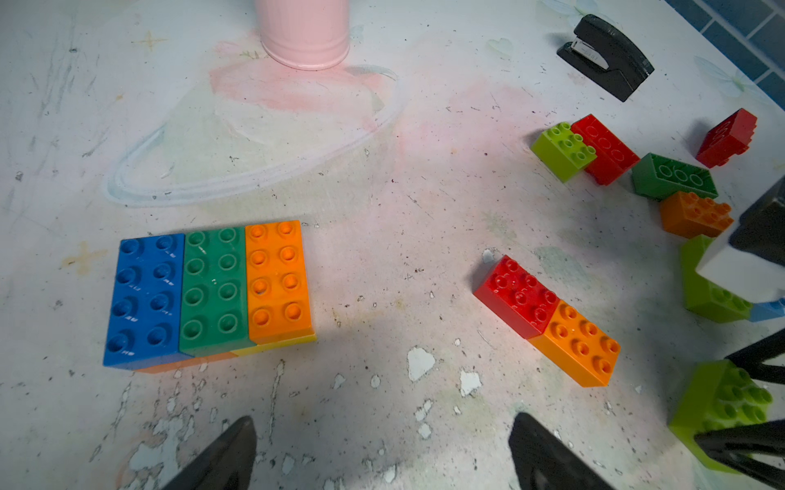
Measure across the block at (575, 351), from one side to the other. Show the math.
Physical size: about 3.5 cm
Edges: (561, 369), (596, 327)
Size in pixels = sqrt((596 - 561)^2 + (369 - 327)^2) = 55 px
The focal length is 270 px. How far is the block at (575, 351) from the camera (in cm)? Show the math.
Depth = focal length * physical size / size in pixels = 270 * 3.5 / 55 = 17.2 cm
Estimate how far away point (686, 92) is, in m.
0.361
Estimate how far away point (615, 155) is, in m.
0.262
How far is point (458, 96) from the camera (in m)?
0.294
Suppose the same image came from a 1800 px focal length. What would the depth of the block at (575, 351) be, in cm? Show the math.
Depth = focal length * physical size / size in pixels = 1800 * 3.5 / 55 = 114.5 cm
